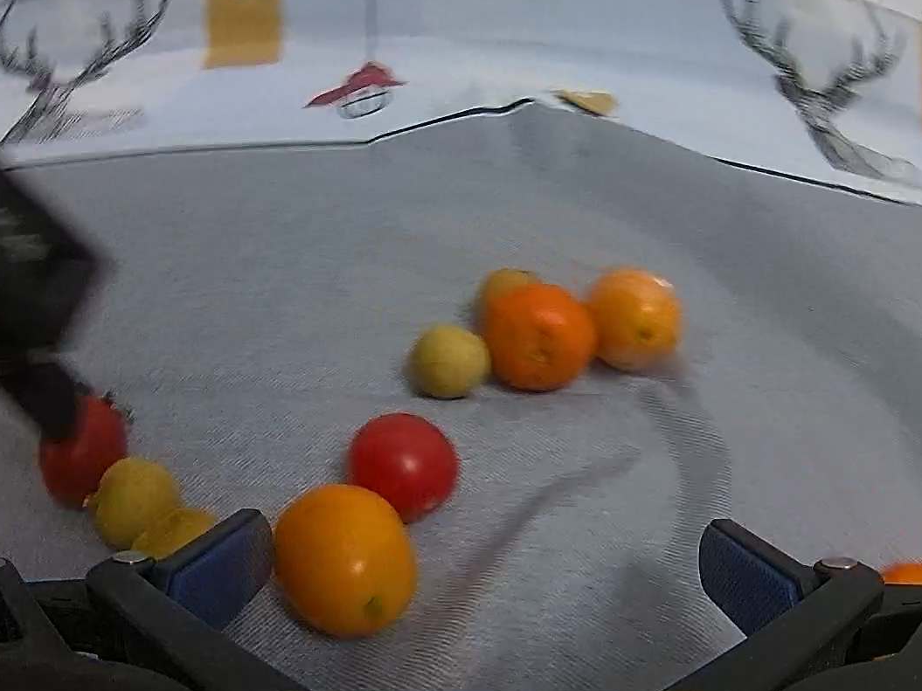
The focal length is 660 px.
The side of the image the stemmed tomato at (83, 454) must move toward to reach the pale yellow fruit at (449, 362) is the right.
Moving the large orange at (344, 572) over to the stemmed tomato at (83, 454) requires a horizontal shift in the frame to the left.
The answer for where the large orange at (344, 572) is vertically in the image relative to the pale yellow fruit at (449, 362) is down.
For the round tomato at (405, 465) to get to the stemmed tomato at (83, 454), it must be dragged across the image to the left.
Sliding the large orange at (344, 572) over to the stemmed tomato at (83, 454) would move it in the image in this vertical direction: up.
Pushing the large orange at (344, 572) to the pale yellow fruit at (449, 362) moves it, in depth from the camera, farther
